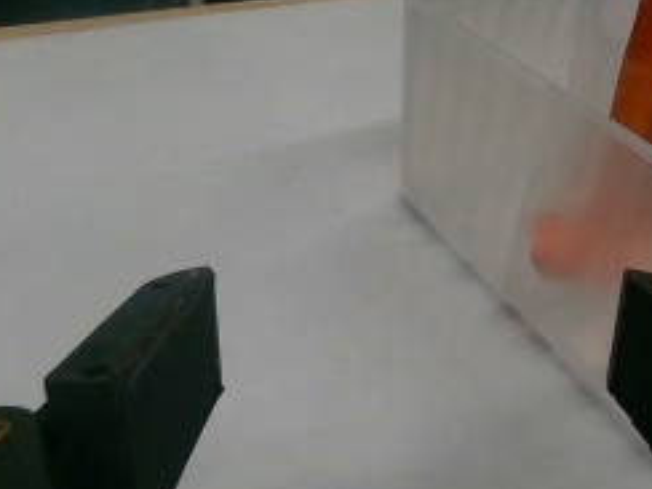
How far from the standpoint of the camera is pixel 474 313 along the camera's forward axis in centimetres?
21.8

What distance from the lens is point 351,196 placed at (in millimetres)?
270

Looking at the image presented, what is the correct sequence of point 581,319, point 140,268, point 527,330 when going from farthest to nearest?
point 140,268 > point 527,330 > point 581,319

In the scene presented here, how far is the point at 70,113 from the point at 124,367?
0.941 ft

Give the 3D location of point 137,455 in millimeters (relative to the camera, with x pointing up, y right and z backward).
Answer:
(-24, -21, -66)

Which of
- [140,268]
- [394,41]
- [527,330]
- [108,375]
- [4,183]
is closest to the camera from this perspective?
[108,375]

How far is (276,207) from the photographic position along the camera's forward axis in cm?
26.3

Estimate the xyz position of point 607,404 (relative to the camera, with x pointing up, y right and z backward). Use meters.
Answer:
(-0.054, 0.094, -0.186)

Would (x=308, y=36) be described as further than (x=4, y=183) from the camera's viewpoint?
Yes

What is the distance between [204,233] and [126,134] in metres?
0.09

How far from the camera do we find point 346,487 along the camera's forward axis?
0.550ft

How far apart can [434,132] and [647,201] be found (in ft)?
0.31

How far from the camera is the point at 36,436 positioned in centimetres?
6.0

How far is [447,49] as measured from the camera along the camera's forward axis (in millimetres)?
198

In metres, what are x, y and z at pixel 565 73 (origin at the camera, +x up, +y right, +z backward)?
(0.085, 0.119, -0.284)

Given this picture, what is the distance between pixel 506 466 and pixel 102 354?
0.14 metres

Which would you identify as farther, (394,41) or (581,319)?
(394,41)

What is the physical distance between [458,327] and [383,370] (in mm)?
35

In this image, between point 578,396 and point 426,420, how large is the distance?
2.15 inches

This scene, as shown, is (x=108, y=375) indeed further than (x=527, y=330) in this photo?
No

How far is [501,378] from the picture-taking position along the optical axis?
0.645ft

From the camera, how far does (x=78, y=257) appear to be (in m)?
0.24

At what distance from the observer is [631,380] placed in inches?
3.72
